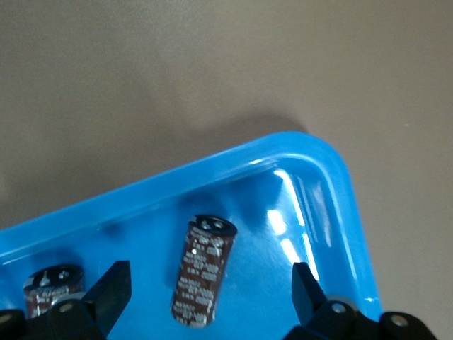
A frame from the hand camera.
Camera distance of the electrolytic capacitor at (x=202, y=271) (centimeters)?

It's 15.2 centimeters away.

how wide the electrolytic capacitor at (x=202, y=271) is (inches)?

My estimate is 1.0 inches.

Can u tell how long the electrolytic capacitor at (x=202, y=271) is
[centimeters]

It's about 6.5 centimeters long.

